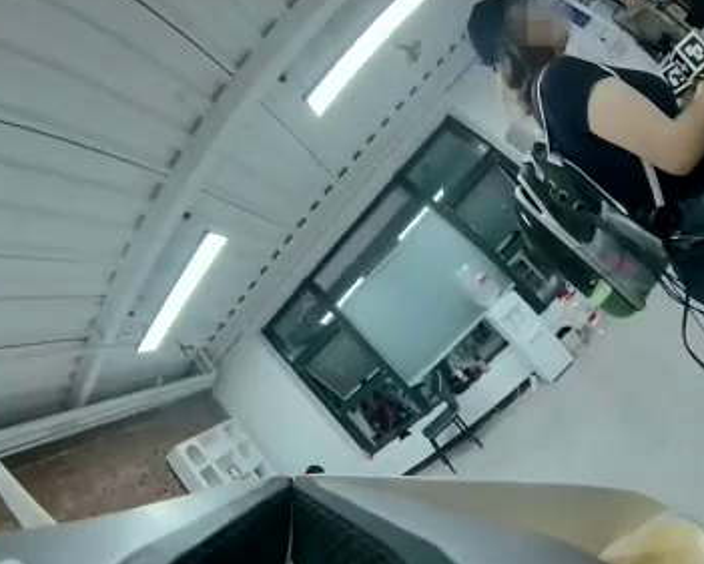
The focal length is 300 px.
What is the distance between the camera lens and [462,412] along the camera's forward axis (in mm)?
2904

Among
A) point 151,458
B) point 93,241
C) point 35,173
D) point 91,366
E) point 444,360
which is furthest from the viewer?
point 444,360

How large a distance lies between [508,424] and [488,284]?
1260 mm

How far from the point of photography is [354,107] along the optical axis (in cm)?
263.0

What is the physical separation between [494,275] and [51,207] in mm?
3799

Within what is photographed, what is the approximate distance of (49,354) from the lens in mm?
1549

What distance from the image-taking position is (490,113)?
3059 mm

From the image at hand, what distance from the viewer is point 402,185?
3647 millimetres

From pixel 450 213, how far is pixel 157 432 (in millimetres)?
4091

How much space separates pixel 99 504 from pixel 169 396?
4.831ft

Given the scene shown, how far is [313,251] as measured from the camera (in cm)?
358.9

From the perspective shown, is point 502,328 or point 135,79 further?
point 502,328

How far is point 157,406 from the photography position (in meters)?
2.886

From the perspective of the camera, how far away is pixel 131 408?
7.989 feet

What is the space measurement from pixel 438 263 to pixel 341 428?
220.2 cm

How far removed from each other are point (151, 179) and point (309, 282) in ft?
8.055

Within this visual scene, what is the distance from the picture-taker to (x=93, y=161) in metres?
1.223

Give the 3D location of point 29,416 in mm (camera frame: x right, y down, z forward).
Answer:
(-3006, 1184, 1678)

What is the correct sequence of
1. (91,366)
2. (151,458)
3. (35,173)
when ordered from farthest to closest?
(151,458), (91,366), (35,173)

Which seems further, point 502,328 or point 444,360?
point 444,360

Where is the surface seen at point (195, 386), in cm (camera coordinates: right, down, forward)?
(-195.3, 129.7, 332.5)

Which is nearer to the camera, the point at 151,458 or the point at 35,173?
the point at 35,173

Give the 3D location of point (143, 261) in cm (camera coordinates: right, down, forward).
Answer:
(-137.4, -17.4, 173.7)
